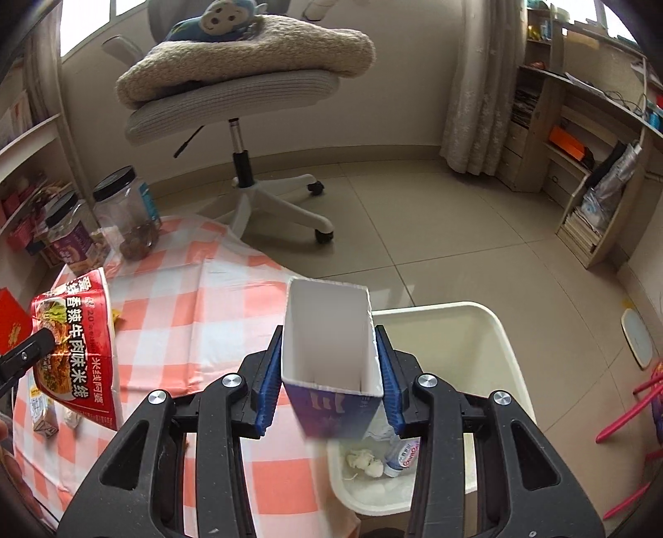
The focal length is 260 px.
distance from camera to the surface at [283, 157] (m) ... 1.179
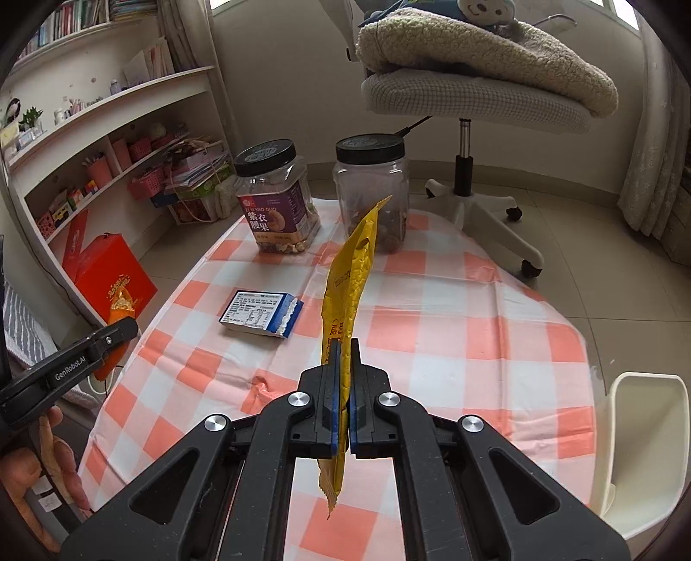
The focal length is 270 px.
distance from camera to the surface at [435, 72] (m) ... 0.310
